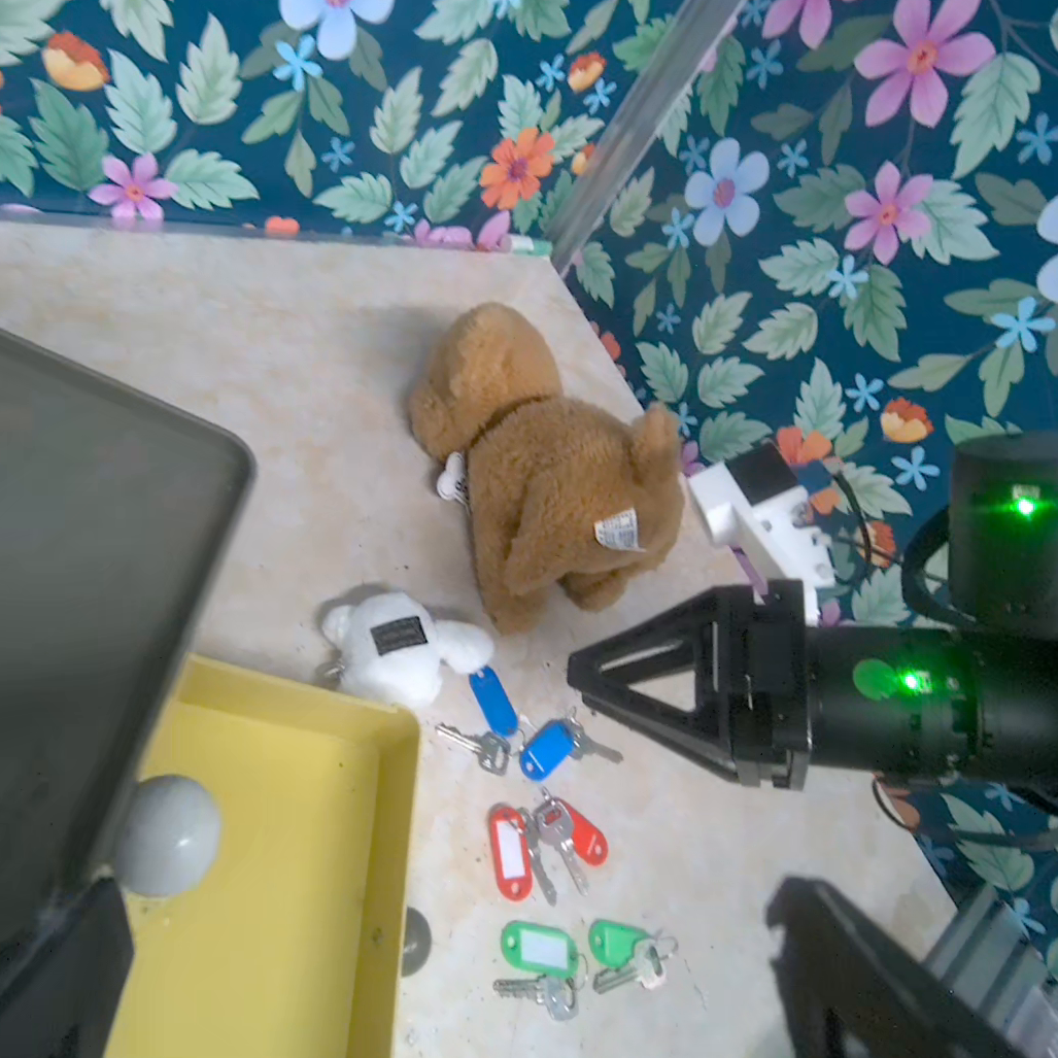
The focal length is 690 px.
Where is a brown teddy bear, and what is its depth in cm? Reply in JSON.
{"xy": [572, 479], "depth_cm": 42.7}
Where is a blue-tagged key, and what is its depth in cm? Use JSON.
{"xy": [489, 693], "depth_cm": 46.5}
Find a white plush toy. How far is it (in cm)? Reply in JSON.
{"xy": [386, 634], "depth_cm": 41.0}
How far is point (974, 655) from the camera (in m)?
0.249
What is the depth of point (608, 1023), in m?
0.393
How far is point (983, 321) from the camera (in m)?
0.539
